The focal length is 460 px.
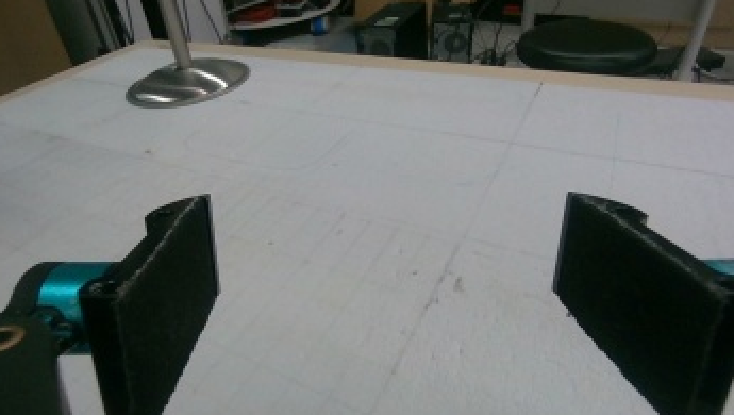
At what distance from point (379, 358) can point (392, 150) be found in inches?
7.86

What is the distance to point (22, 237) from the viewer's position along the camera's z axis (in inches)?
12.45

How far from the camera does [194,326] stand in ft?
0.281

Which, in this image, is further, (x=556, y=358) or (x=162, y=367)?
(x=556, y=358)

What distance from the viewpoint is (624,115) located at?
0.398m

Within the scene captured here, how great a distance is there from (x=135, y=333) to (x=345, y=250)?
0.724 ft

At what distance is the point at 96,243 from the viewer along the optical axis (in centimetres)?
30.4

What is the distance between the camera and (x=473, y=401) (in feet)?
0.657

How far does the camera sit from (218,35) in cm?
256.3

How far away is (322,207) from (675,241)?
0.696ft

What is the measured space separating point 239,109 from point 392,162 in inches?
7.81

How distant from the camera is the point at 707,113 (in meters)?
0.393

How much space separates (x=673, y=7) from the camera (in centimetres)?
171.0

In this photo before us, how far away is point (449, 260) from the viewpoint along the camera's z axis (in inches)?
10.64

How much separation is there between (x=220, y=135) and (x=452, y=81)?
0.242 metres

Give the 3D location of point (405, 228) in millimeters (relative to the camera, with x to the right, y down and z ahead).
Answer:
(24, 13, 296)

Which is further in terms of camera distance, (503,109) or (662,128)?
(503,109)

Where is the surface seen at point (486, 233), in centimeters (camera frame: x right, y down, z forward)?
(7.2, 1.6, 28.8)

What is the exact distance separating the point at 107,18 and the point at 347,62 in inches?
83.58

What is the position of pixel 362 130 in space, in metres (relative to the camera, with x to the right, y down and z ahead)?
(-0.004, -0.068, 0.410)

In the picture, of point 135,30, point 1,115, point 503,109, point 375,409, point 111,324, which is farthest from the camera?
point 135,30

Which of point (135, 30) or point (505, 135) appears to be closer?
point (505, 135)

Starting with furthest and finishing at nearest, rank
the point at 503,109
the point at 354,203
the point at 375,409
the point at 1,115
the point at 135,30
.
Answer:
the point at 135,30, the point at 1,115, the point at 503,109, the point at 354,203, the point at 375,409
